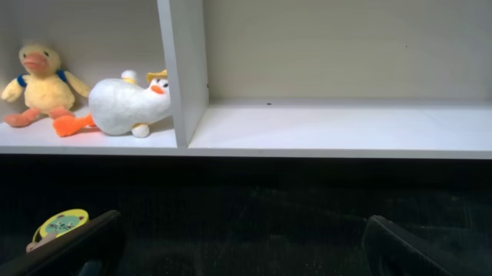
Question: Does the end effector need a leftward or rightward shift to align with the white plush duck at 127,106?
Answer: Pretty sure it's left.

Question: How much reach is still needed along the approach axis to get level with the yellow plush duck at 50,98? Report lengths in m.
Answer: 0.298 metres in the pointing direction.

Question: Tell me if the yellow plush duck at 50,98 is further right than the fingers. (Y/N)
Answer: N

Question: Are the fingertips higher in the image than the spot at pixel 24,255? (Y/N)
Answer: Y.

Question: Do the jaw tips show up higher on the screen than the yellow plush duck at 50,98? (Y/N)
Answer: N.

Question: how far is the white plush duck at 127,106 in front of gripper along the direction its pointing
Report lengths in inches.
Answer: 9.2 inches forward.

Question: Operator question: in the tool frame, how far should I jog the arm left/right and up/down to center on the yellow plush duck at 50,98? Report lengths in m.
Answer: Move 0.312 metres left and 0.054 metres down.

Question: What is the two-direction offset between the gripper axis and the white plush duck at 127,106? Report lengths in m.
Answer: You'd move 0.158 metres left and 0.043 metres down.

